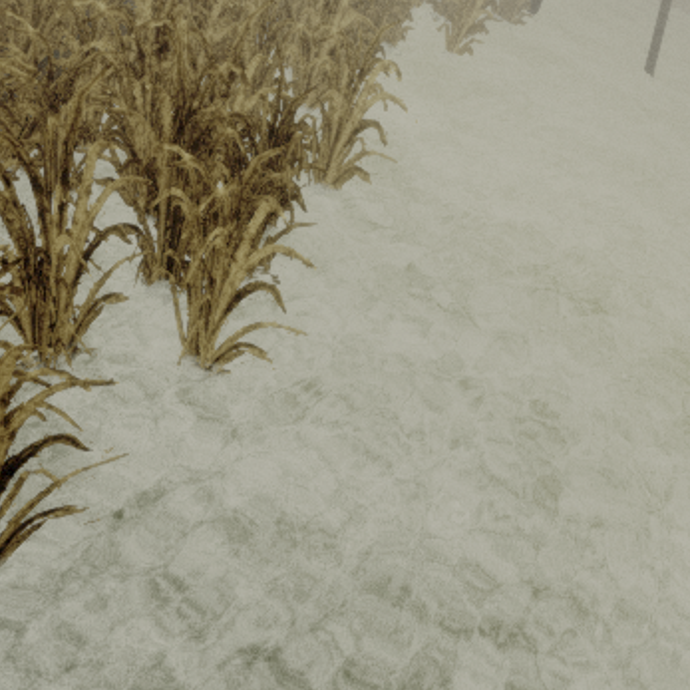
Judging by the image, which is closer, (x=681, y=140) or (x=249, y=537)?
(x=249, y=537)

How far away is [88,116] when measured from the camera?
5689mm

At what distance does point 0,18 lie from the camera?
6.07 metres

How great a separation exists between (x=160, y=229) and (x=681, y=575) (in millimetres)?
4498

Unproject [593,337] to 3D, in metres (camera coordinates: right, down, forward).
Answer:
(2.73, -0.08, 6.70)

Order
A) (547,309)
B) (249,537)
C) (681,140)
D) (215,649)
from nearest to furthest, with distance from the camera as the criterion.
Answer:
1. (215,649)
2. (249,537)
3. (547,309)
4. (681,140)

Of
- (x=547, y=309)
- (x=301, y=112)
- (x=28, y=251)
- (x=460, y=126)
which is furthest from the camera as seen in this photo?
(x=460, y=126)

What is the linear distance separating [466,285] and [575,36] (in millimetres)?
18796

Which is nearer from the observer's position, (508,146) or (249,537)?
(249,537)

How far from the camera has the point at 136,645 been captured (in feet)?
10.3

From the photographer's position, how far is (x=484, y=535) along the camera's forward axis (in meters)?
4.23

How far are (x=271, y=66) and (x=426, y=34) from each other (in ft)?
28.2

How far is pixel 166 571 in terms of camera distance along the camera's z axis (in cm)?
345

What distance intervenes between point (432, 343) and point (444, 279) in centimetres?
114

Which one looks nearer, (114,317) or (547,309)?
(114,317)

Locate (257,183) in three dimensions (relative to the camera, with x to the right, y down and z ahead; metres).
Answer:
(-0.56, -1.07, 4.44)

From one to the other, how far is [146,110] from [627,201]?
26.8 ft

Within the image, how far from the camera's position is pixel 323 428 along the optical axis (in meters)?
4.55

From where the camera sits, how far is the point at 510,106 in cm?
1217

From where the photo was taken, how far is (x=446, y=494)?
4412 millimetres

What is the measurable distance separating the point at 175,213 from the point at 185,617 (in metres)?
2.56

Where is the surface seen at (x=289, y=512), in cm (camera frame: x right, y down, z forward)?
(-33, 104, 395)

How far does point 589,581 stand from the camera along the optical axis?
4.18 meters
